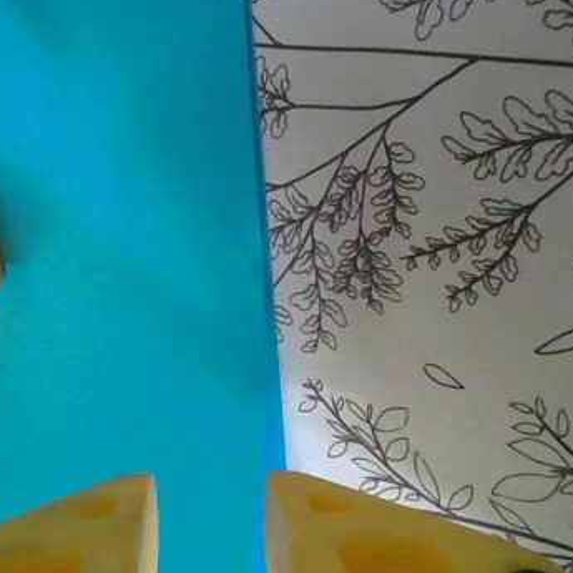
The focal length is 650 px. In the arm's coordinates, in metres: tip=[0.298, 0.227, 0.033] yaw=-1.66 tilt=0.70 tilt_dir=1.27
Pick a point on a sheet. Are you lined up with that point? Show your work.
Sheet: pixel (100, 191)
Spot straight below the gripper: (293, 436)
Error right in the image ~ -0.042 m
Error up in the image ~ 0.037 m
Image right, in the arm's axes = (cos(yaw), sin(yaw)) = (cos(-1.66), sin(-1.66)) = (-0.089, -0.996)
Image up, in the arm's axes = (-sin(yaw), cos(yaw)) = (0.996, -0.089)
Move = error right * image right + error up * image up = -0.042 * (-0.089, -0.996) + 0.037 * (0.996, -0.089) = (0.041, 0.039) m
Target = tip + move = (0.298, 0.227) + (0.041, 0.039) = (0.339, 0.266) m
Length of the move = sqrt(0.041**2 + 0.039**2) = 0.057 m
Lined up (within 0.02 m)? 0.057 >= 0.02, so no
